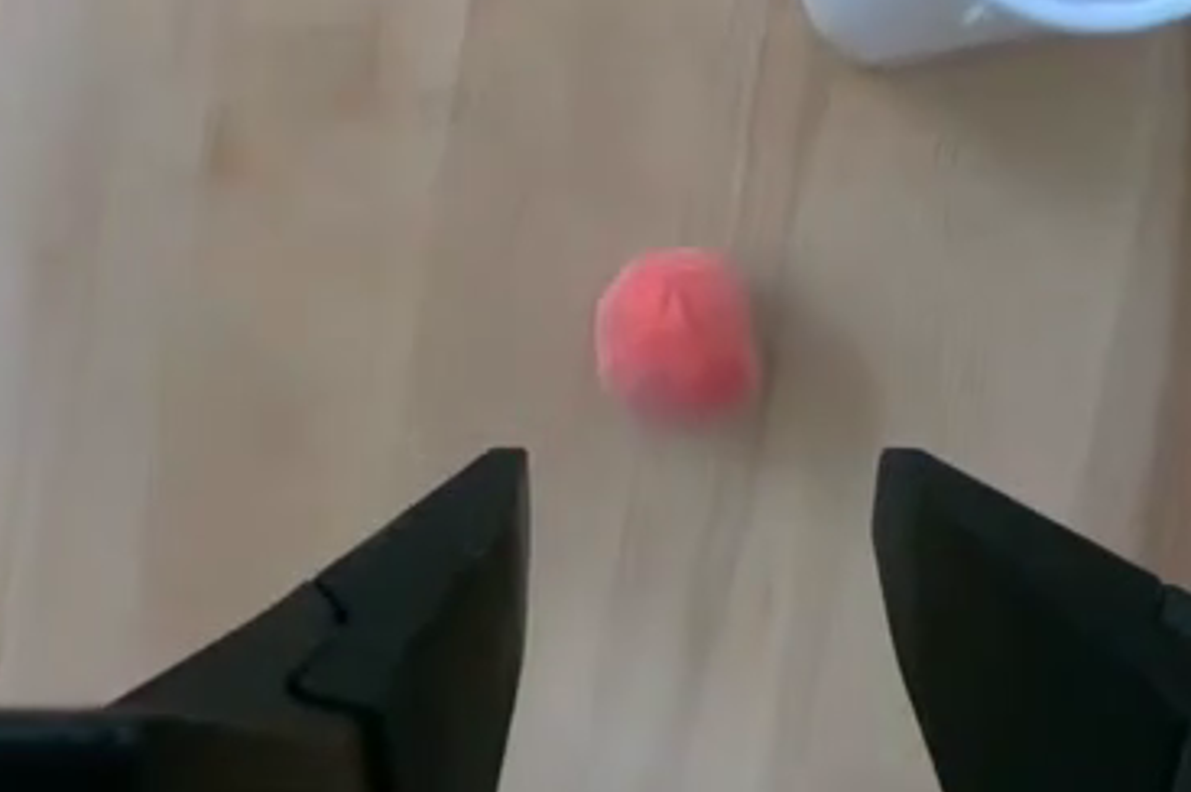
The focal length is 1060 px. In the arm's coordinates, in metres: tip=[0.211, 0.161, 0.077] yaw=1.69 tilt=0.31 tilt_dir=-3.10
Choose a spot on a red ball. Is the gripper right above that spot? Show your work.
Red ball: pixel (673, 339)
Where the gripper would land: (674, 406)
Error right in the picture ≈ 0.000 m
Error up in the picture ≈ 0.013 m
Picture right, in the arm's axes = (cos(yaw), sin(yaw)) = (cos(1.69), sin(1.69)) = (-0.119, 0.993)
Picture up, in the arm's axes = (-sin(yaw), cos(yaw)) = (-0.993, -0.119)
Move = error right · picture right + error up · picture up = 0.000 · (-0.119, 0.993) + 0.013 · (-0.993, -0.119) = (-0.013, -0.002) m
New position = tip + move = (0.211, 0.161) + (-0.013, -0.002) = (0.198, 0.159) m
Distance to move = √((-0.013)² + (-0.002)²) = 0.013 m
Lined up (within 0.02 m)? 0.013 < 0.02, so yes
